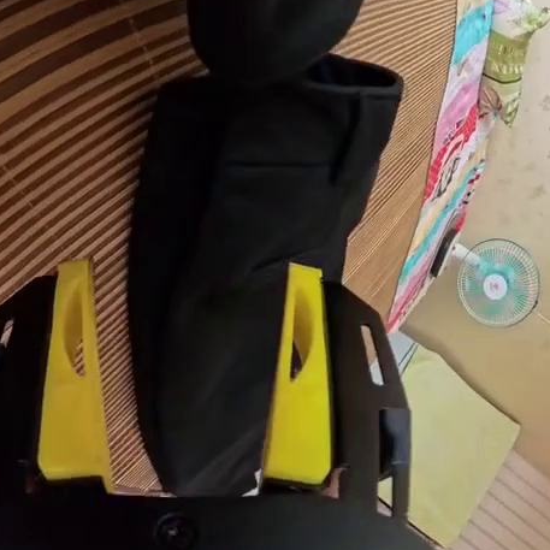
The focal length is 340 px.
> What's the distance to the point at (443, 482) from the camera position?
It's about 67.0 inches away.
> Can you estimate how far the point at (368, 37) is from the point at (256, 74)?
roughly 10.5 inches
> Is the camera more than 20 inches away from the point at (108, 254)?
no
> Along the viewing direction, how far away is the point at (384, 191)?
20.6 inches from the camera.
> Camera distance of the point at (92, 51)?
Close to 5.0 inches.
